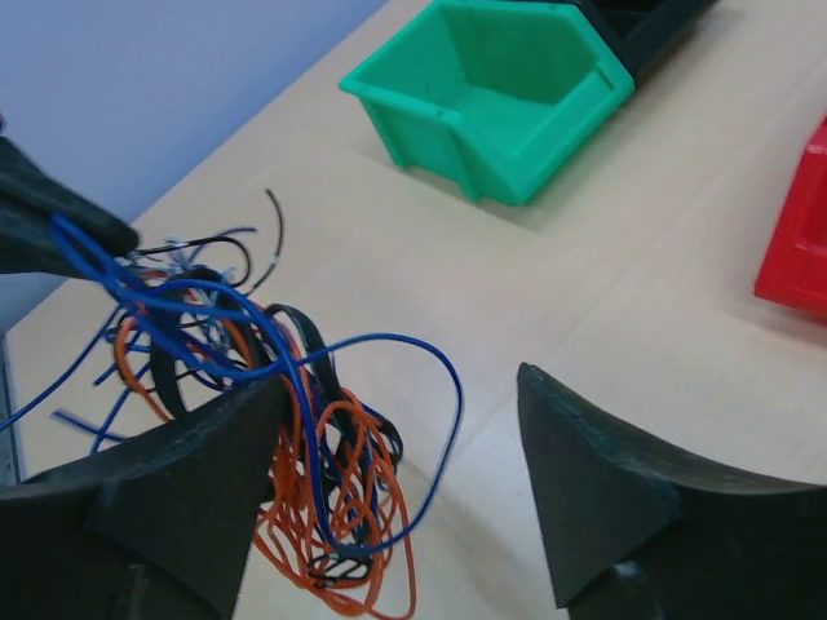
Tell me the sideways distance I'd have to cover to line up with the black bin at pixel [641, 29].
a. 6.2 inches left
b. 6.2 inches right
b
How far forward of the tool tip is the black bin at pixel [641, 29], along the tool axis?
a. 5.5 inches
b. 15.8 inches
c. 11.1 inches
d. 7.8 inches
c
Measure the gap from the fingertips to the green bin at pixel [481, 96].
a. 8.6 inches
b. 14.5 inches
b
